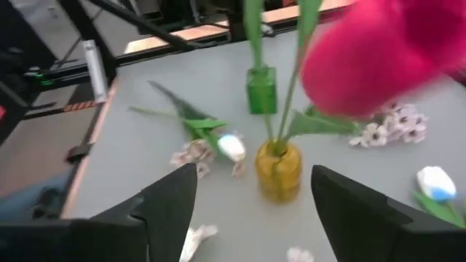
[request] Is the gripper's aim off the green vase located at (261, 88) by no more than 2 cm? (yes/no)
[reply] No.
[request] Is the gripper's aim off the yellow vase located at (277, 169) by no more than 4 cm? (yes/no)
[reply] No.
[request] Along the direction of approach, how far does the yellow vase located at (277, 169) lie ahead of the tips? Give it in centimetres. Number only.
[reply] 14.5
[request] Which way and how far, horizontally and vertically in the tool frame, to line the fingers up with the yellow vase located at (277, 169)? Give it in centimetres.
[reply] 3.9 right and 8.1 down
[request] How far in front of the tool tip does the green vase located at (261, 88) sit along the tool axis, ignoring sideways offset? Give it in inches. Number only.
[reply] 12.3
